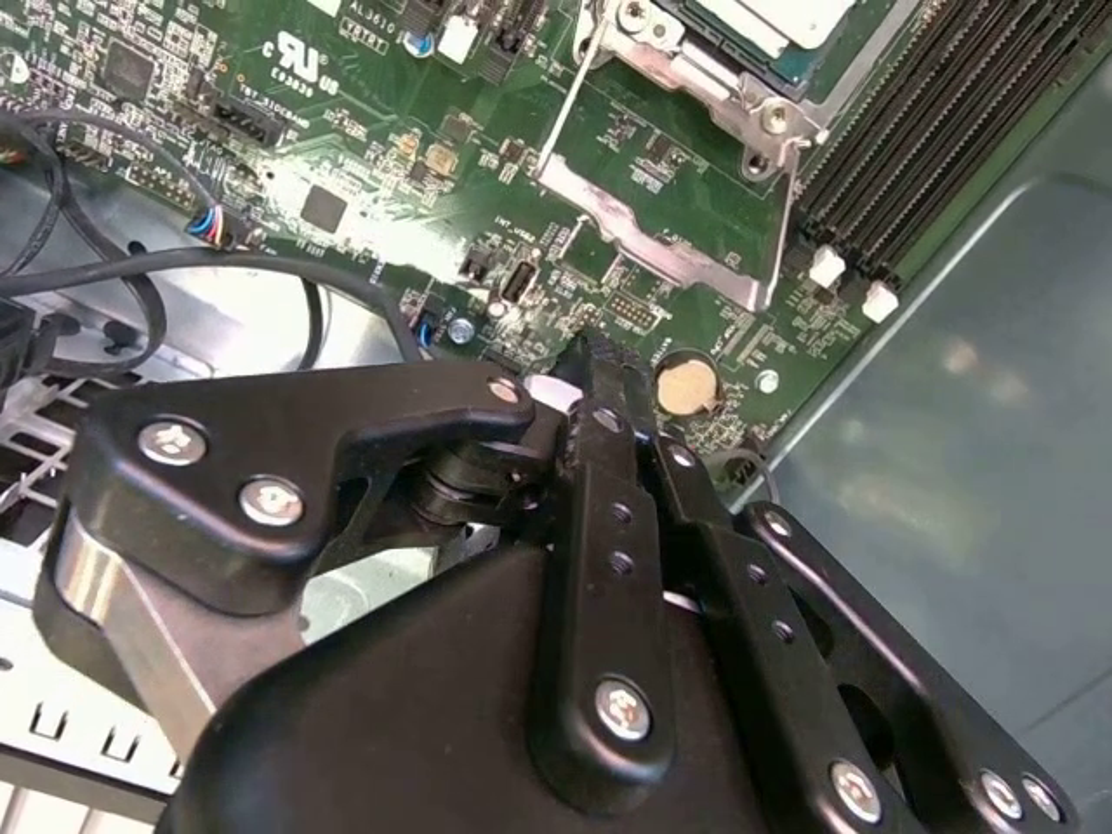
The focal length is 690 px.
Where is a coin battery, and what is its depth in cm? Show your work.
Location: (685, 386)
Endpoints: (678, 352), (693, 414)
Size in the image = √((693 - 678)² + (414 - 352)²) = 64 px
Real size ≈ 2.2 cm
Depth = focal length × real size / size in the image = 690 × 2.2 / 64 = 23.7 cm
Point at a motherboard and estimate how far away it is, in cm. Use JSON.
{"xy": [348, 105], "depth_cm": 18.5}
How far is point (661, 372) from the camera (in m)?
0.22
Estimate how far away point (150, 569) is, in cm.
6.7
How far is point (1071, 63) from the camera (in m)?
0.18
